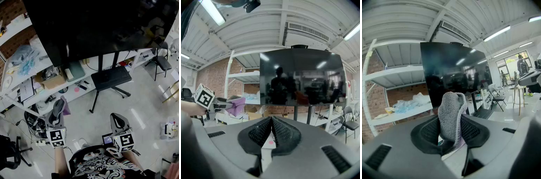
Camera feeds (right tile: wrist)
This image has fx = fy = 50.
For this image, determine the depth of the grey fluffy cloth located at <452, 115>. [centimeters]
8.9 cm
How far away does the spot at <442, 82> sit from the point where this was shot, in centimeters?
50.2 cm
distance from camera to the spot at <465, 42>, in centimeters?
153.2 cm
